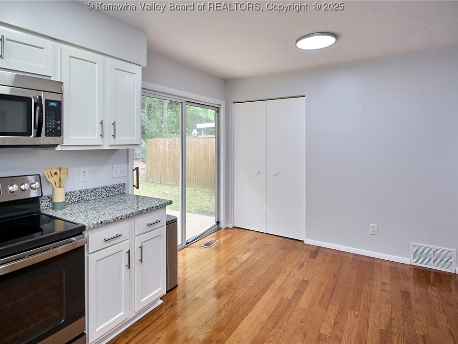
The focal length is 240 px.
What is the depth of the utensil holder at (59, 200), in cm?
189.0
